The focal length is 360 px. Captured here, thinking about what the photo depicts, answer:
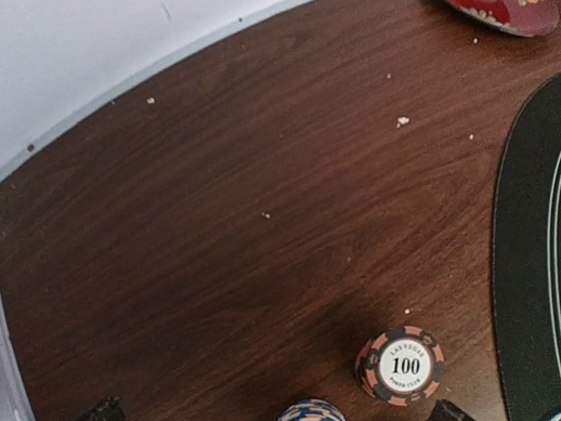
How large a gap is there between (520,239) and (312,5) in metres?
0.29

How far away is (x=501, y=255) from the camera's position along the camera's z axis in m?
0.21

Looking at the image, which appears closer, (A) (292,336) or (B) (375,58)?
(A) (292,336)

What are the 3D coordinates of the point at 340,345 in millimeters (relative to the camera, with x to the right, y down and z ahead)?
(36, 80, 205)

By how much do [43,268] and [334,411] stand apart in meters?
0.24

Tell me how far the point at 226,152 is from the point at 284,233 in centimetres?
7.9

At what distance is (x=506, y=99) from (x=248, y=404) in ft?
1.02

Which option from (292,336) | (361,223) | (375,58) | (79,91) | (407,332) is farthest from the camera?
(79,91)

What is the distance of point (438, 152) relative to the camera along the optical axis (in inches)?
9.86

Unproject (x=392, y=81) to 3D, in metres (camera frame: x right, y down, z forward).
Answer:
(0.093, -0.108, 0.282)

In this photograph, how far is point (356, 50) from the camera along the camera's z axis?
0.30 m

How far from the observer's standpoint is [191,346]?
214mm

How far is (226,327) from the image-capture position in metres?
0.22

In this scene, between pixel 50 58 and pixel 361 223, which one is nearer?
pixel 361 223

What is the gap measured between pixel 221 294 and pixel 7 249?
0.694 feet

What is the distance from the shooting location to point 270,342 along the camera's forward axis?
0.692 feet

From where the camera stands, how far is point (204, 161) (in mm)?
269

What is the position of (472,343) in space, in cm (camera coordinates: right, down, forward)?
(12.0, 8.0, 19.5)

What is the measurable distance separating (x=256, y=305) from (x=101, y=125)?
0.717ft

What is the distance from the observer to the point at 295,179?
254mm

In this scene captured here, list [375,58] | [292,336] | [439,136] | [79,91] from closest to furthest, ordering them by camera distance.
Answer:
[292,336] → [439,136] → [375,58] → [79,91]

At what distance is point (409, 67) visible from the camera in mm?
286

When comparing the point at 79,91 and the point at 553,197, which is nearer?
the point at 553,197
